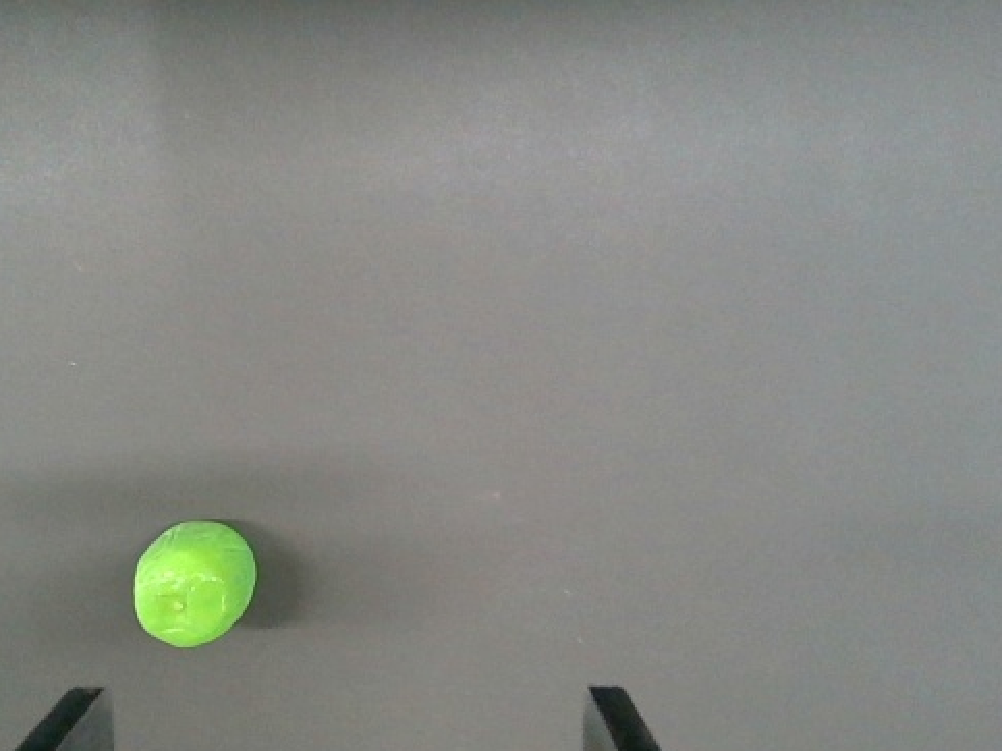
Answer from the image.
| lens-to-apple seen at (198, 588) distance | 49 cm |
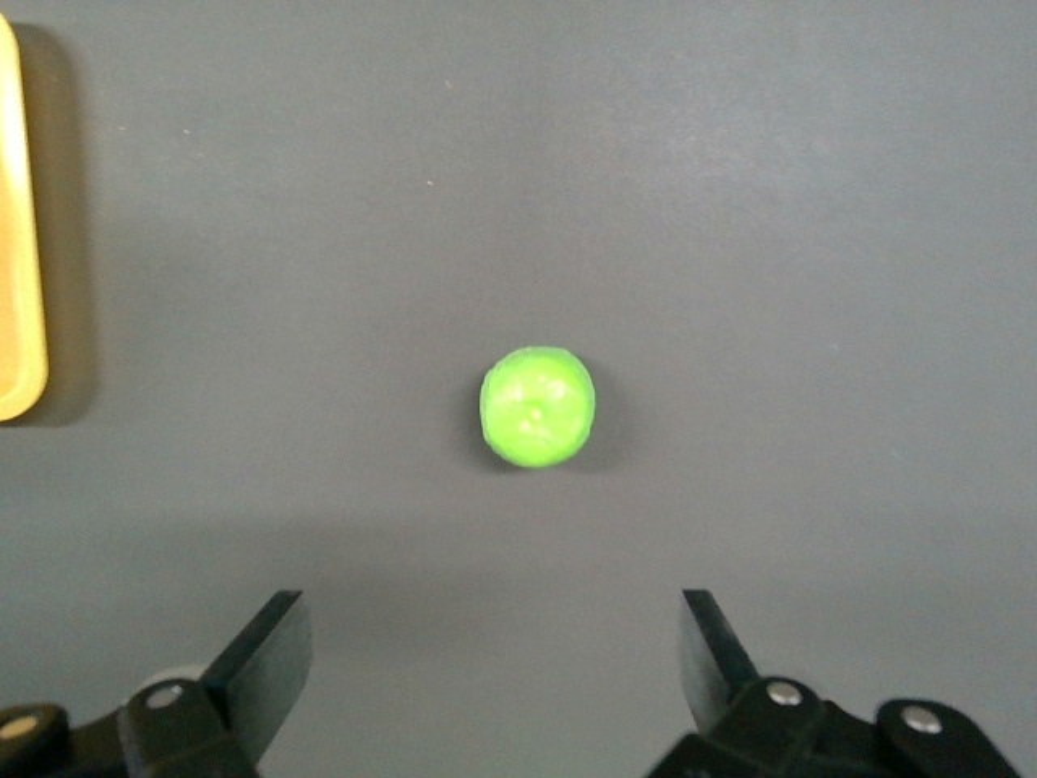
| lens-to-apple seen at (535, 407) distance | 36 cm |
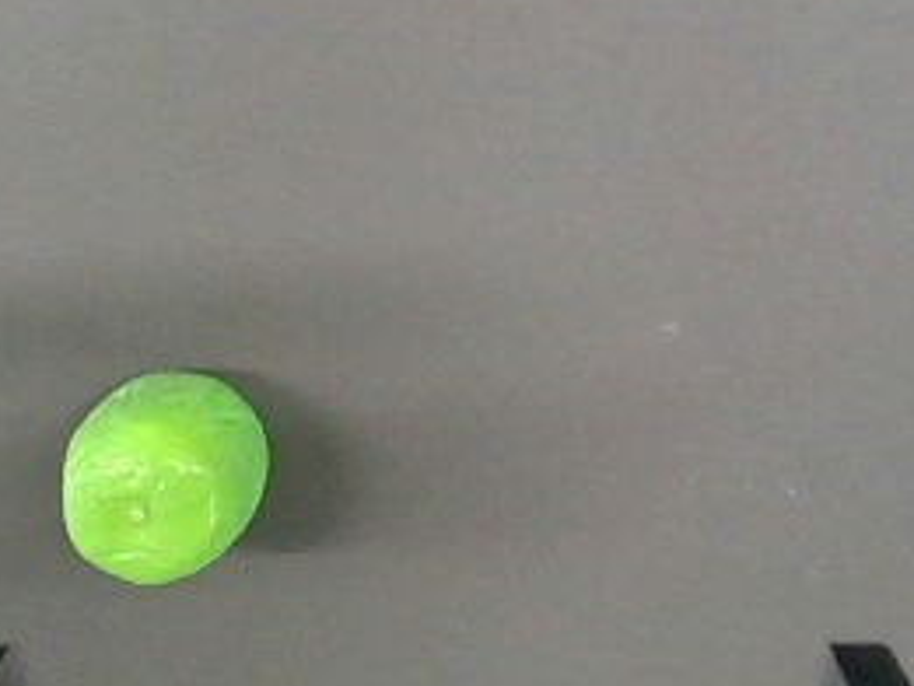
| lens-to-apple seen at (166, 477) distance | 49 cm |
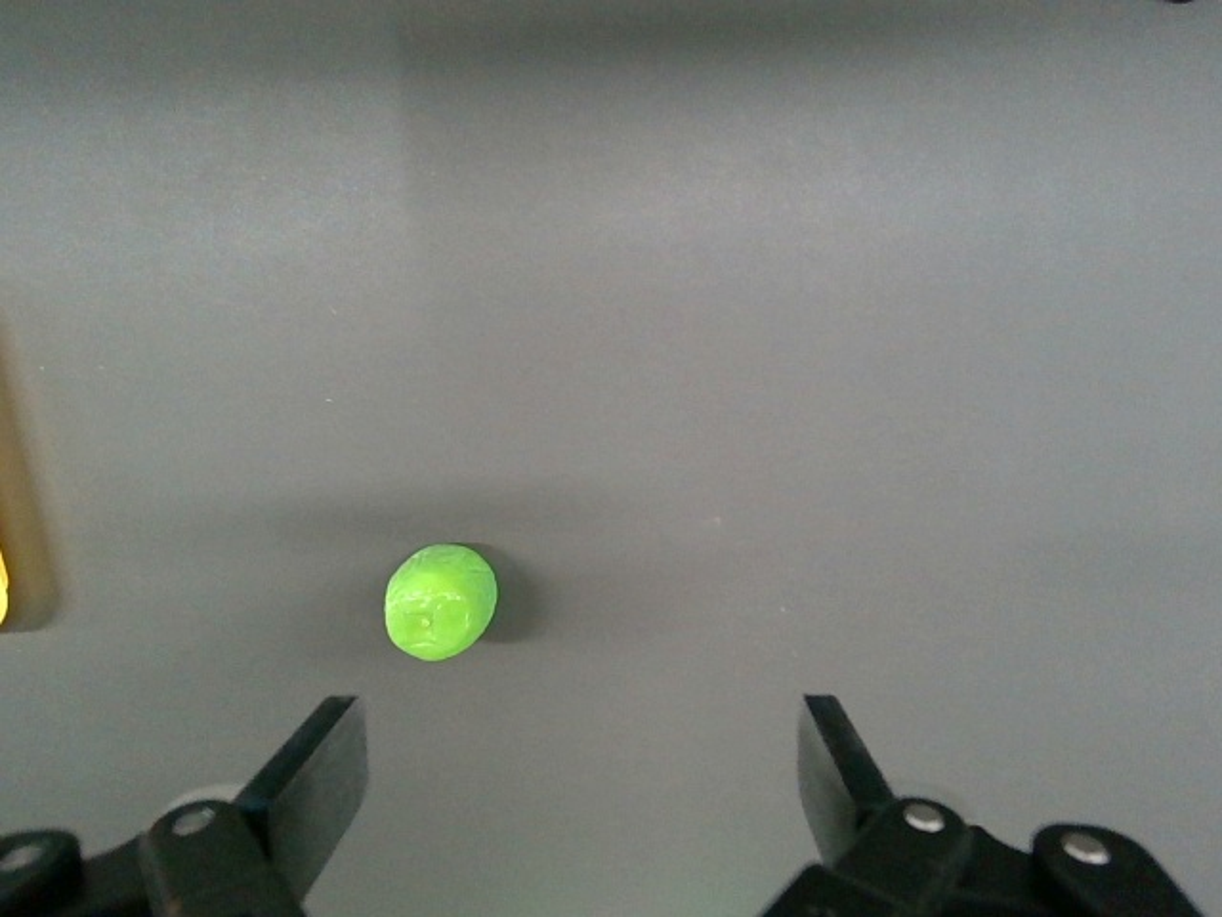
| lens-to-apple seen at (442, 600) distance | 49 cm |
